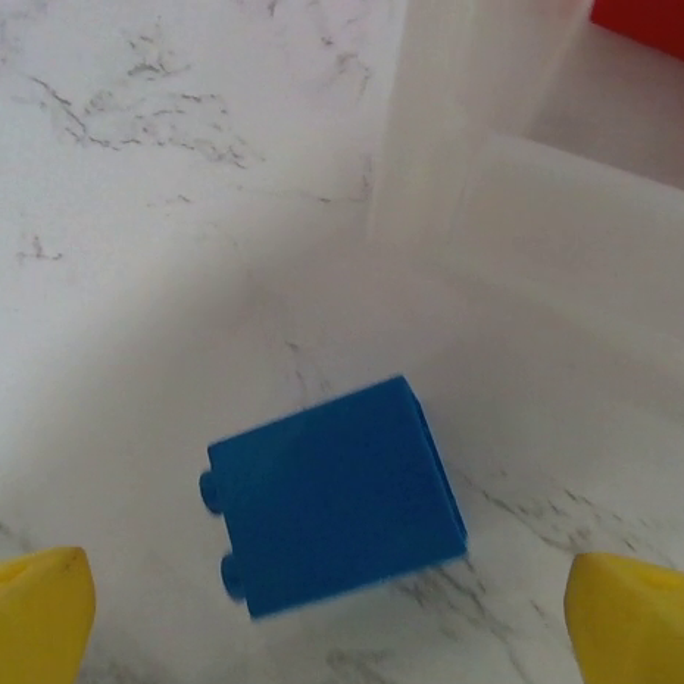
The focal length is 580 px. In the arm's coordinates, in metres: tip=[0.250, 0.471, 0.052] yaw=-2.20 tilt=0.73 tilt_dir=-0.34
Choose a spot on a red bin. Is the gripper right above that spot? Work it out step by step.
Red bin: at (422, 147)
Spot straight below the gripper: (333, 579)
Error right in the image: about 0.015 m
Error up in the image: about 0.098 m
Image right, in the arm's axes = (cos(yaw), sin(yaw)) = (cos(-2.20), sin(-2.20)) = (-0.589, -0.808)
Image up, in the arm's axes = (-sin(yaw), cos(yaw)) = (0.808, -0.589)
Move = error right * image right + error up * image up = 0.015 * (-0.589, -0.808) + 0.098 * (0.808, -0.589) = (0.070, -0.070) m
Target = tip + move = (0.250, 0.471) + (0.070, -0.070) = (0.320, 0.401) m
Length of the move = sqrt(0.070^2 + (-0.070)^2) = 0.099 m
Lined up (within 0.02 m)? 0.099 >= 0.02, so no
